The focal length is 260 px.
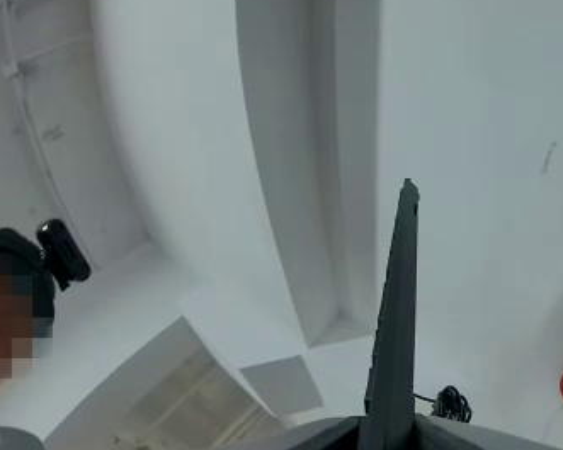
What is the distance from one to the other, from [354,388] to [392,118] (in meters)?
0.668

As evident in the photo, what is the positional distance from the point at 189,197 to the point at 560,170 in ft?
2.618

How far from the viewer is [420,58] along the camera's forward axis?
1.006 ft

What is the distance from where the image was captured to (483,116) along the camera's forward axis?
26.3 centimetres

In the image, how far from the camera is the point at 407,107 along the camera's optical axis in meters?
0.347

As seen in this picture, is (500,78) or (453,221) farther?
(453,221)

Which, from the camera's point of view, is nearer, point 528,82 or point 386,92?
point 528,82

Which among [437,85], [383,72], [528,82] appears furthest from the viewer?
[383,72]

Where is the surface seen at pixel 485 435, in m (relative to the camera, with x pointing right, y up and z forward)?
(0.063, -0.070, 0.048)

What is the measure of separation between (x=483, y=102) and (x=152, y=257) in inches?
55.45

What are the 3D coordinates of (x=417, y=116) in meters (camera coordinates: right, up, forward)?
(0.183, 0.170, 0.339)

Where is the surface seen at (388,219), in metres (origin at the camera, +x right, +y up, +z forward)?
(0.189, 0.015, 0.443)

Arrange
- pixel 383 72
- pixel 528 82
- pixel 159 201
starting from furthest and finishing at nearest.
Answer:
pixel 159 201, pixel 383 72, pixel 528 82

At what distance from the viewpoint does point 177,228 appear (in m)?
0.916

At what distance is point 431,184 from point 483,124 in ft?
0.391

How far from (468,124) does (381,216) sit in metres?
0.219

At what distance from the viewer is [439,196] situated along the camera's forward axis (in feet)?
1.147

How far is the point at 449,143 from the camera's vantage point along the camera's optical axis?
31.3 cm

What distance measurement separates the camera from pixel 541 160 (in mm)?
215

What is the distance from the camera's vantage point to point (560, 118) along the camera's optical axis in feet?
0.608

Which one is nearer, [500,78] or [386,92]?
[500,78]

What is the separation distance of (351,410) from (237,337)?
440 mm

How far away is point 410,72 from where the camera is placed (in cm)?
32.4
